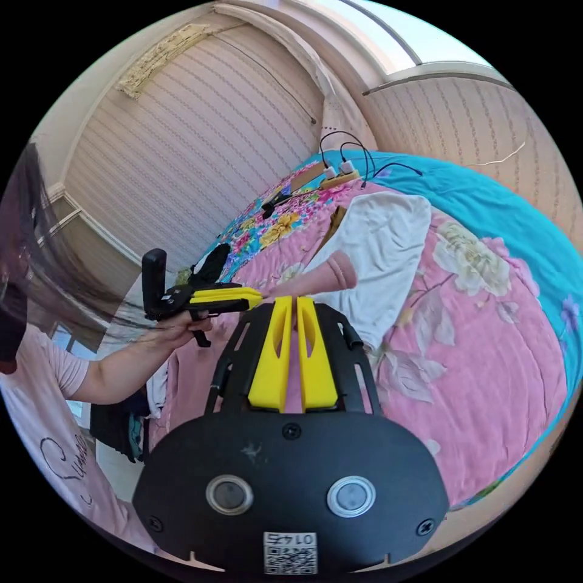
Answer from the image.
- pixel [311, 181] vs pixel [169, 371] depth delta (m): 0.110
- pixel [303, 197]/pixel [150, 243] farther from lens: pixel [150, 243]
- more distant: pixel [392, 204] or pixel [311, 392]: pixel [392, 204]
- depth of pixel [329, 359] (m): 0.074
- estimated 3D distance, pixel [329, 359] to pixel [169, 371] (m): 1.014
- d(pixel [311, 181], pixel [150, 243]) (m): 1.888
